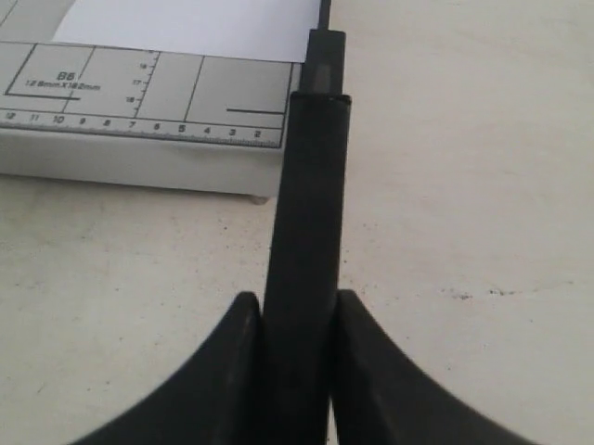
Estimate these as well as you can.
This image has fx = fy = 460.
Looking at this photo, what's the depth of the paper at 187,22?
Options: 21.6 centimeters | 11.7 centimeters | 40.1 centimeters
21.6 centimeters

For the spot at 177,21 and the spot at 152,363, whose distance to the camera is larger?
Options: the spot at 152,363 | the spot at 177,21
the spot at 177,21

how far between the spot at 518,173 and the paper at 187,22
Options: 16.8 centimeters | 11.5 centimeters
16.8 centimeters

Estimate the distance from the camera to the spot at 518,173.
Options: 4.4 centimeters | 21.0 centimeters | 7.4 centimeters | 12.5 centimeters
21.0 centimeters

